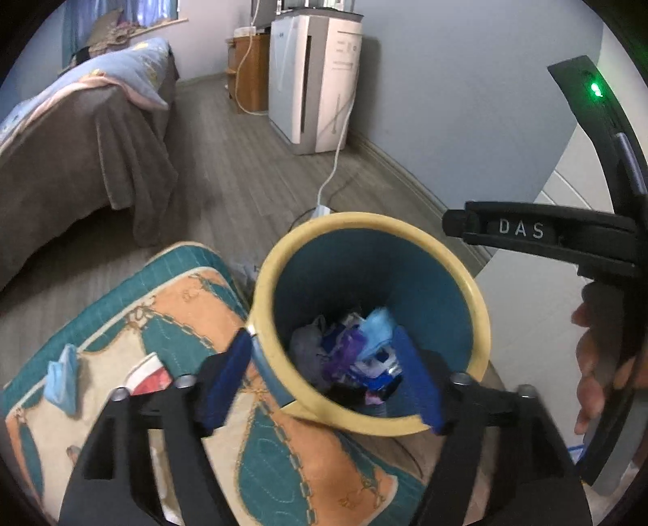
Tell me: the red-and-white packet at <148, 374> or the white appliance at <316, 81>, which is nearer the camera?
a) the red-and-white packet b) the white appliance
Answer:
a) the red-and-white packet
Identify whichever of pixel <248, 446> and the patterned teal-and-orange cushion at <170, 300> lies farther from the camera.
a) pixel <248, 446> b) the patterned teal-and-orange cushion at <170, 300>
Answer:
b) the patterned teal-and-orange cushion at <170, 300>
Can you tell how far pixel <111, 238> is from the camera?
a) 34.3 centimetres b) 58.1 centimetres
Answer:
b) 58.1 centimetres
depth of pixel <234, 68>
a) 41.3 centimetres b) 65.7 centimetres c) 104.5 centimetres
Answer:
c) 104.5 centimetres
